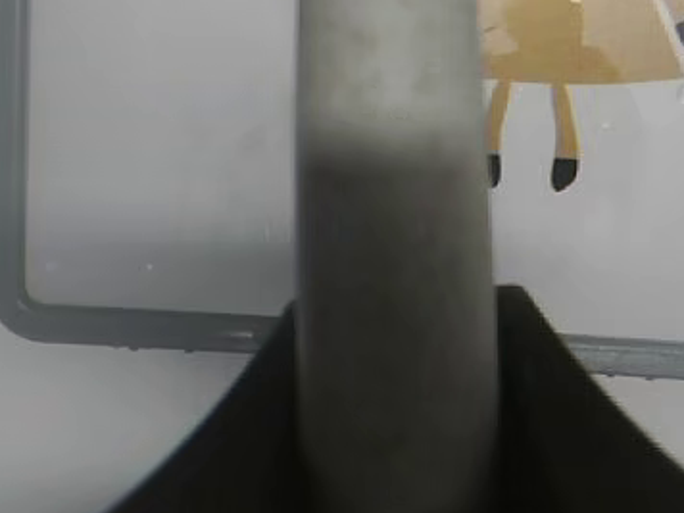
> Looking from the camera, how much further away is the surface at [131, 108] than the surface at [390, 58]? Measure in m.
0.120
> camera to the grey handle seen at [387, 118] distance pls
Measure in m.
0.084
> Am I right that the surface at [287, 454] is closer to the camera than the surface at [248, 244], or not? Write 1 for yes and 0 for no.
1
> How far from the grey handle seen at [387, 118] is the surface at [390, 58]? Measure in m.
0.005
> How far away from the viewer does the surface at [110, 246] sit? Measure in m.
0.210
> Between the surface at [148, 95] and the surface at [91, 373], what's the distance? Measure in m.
0.065
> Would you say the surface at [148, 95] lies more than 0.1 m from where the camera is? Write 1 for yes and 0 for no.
1
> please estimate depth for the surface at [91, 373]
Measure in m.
0.221
